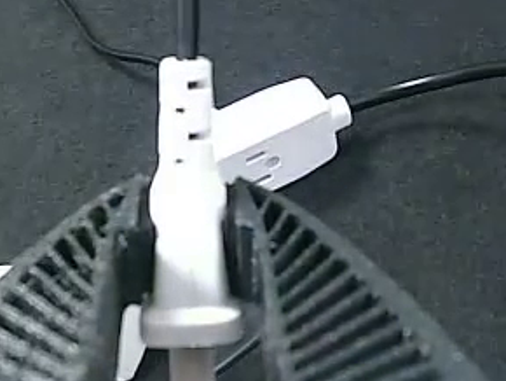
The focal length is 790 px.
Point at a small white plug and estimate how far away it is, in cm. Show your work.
Location: (273, 137)
Opposite edges: (262, 90), (301, 177)
Apparent span = √((301 − 262)² + (177 − 90)²) = 95 px
True span ≈ 3.2 cm
Distance from the camera = focal length × true span ÷ apparent span = 790 × 3.2 ÷ 95 = 26.6 cm
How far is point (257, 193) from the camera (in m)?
0.12
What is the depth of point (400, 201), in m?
0.25
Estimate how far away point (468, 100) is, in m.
0.27
